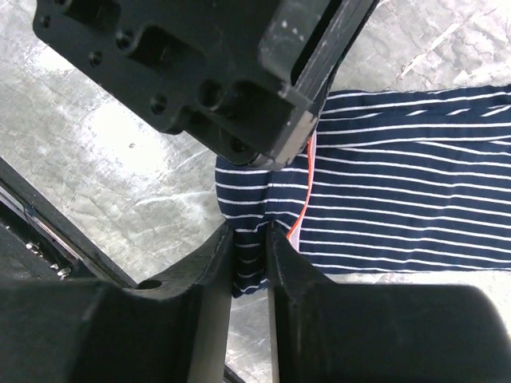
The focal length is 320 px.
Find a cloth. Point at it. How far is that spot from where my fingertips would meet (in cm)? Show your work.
Where the fingertips would meet: at (250, 228), depth ≈ 14.9 cm
Cloth: at (399, 183), depth ≈ 15.9 cm
Ahead = object depth - fingertip depth = 15.9 - 14.9 = 1.0 cm
Right of the fingertips ≈ 7.5 cm
Down from the fingertips ≈ -2.1 cm
Total distance = √(ahead² + right² + down²) = √(1.0² + 7.5² + (-2.1)²) = 7.9 cm
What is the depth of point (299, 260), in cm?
9.6
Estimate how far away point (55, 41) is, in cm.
6.7
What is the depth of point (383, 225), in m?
0.163
